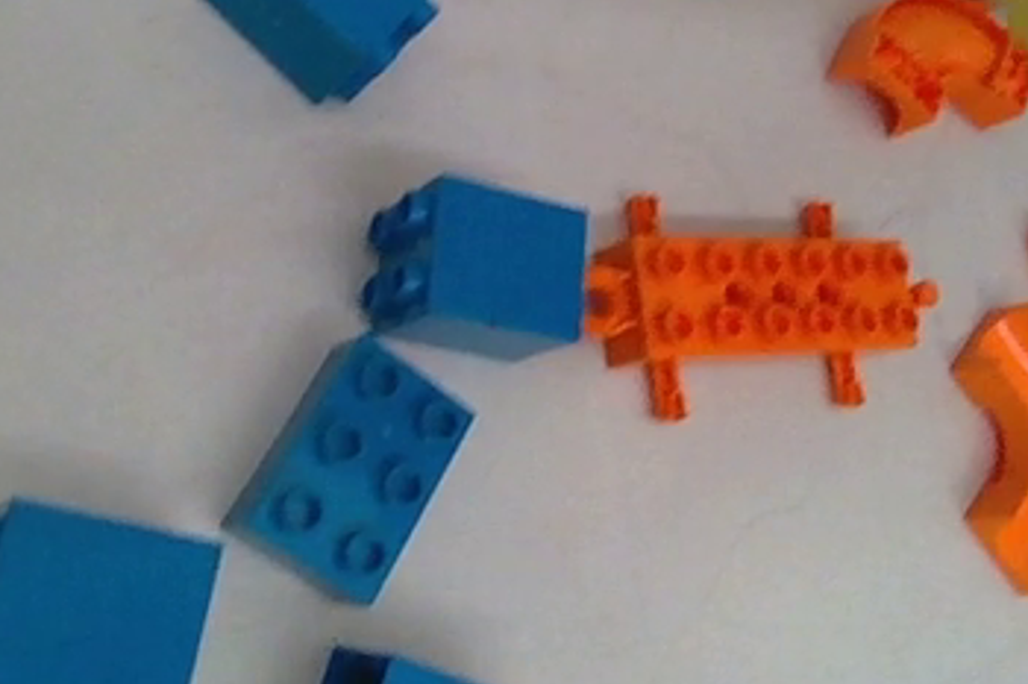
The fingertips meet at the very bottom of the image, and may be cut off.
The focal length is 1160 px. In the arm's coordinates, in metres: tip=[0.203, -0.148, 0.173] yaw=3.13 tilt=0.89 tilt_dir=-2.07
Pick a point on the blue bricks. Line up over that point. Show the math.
Blue bricks: pixel (403, 474)
Going straight down, the gripper lands at: (143, 637)
Error right in the picture ~ 0.054 m
Error up in the picture ~ 0.031 m
Picture right, in the arm's axes = (cos(yaw), sin(yaw)) = (cos(3.13), sin(3.13)) = (-1.000, 0.012)
Picture up, in the arm's axes = (-sin(yaw), cos(yaw)) = (-0.012, -1.000)
Move = error right * picture right + error up * picture up = 0.054 * (-1.000, 0.012) + 0.031 * (-0.012, -1.000) = (-0.054, -0.030) m
Target = tip + move = (0.203, -0.148) + (-0.054, -0.030) = (0.149, -0.178) m
Length of the move = sqrt((-0.054)**2 + (-0.030)**2) = 0.062 m
Lined up before moving (within 0.02 m)? 0.062 >= 0.02, so no
